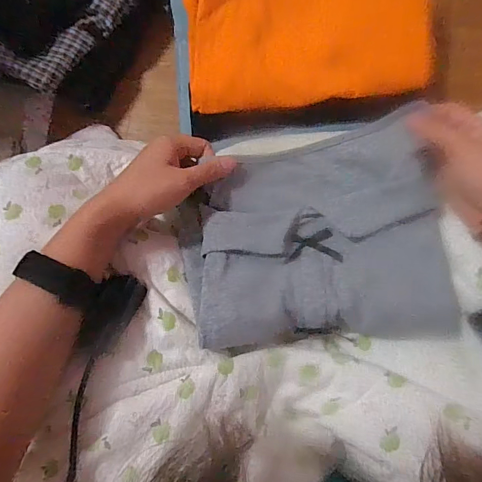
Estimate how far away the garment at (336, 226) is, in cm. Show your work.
Endpoints: (183, 261), (441, 212)
Actual size ~ 24.6 cm
Size in the image = sqrt((441 - 183)**2 + (261 - 212)**2) = 263 px
Focal length ~ 390 px
Depth = focal length * actual size / size in the image = 390 * 24.6 / 263 = 36.5 cm
